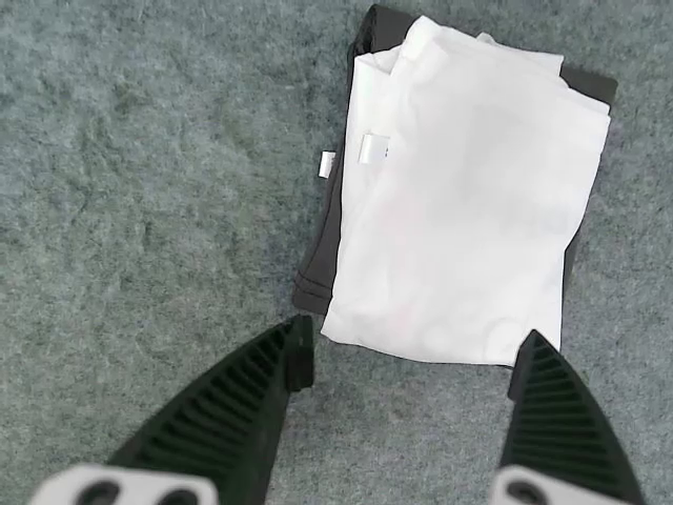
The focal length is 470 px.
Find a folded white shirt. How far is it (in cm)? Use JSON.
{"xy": [468, 221], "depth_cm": 23.9}
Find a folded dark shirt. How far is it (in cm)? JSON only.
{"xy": [333, 241], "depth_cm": 25.5}
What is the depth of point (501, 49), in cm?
23.0
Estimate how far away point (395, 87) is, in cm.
22.1
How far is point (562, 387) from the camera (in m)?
0.101
